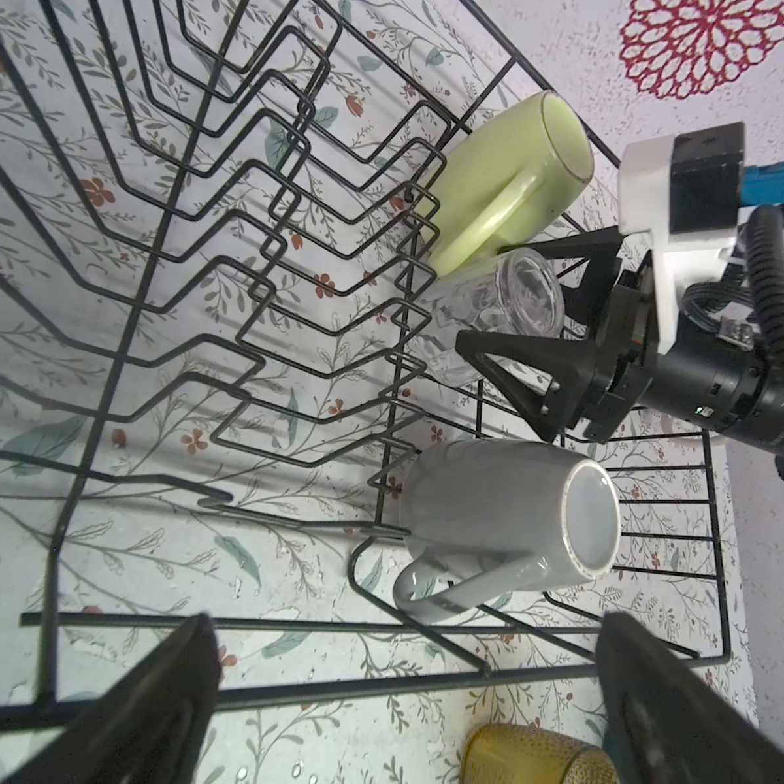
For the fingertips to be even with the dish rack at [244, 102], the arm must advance 25.5 centimeters.
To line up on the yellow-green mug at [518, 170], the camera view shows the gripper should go up.
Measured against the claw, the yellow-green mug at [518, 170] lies right.
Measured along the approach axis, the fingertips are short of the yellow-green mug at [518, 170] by 22.5 centimeters.
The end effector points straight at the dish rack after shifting 10.8 centimeters to the left and 11.4 centimeters up.
